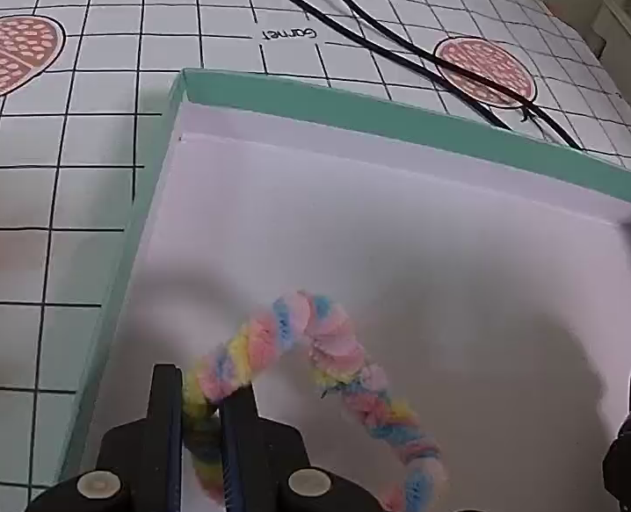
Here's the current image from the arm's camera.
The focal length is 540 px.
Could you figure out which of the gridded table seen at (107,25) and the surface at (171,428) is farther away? The gridded table seen at (107,25)
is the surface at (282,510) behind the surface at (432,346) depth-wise Nope
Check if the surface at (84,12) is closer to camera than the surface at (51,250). Nope
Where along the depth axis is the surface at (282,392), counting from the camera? About 16.2 cm
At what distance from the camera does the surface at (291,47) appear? About 26.2 cm
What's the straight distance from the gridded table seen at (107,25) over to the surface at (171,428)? About 22.7 cm
